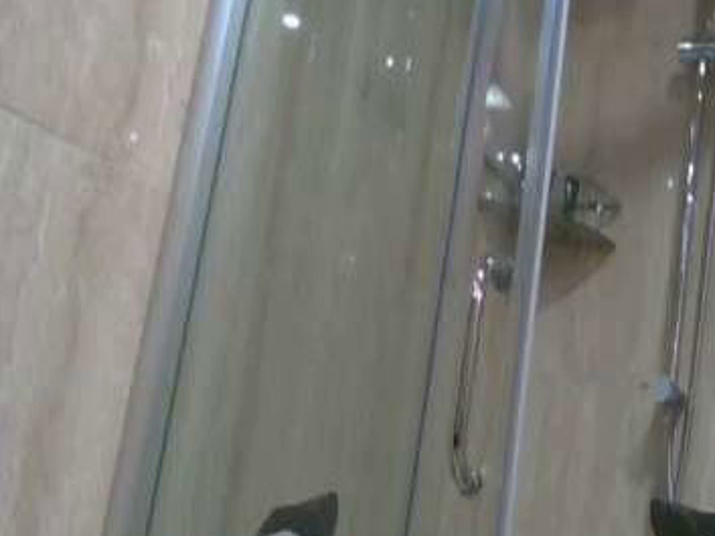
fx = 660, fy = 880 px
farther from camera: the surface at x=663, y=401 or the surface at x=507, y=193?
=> the surface at x=663, y=401
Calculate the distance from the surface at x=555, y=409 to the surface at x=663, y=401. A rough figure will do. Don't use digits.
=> twenty-one centimetres
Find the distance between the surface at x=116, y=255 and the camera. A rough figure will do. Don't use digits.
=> sixty-nine centimetres
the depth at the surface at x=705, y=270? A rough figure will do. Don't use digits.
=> one hundred four centimetres
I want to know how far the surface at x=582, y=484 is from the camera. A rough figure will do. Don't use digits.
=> one hundred eight centimetres
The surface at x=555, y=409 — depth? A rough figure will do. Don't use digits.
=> one hundred fourteen centimetres
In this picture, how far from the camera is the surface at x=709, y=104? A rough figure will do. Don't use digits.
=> one hundred nine centimetres
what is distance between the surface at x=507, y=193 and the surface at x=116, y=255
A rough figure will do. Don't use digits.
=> thirty-nine centimetres
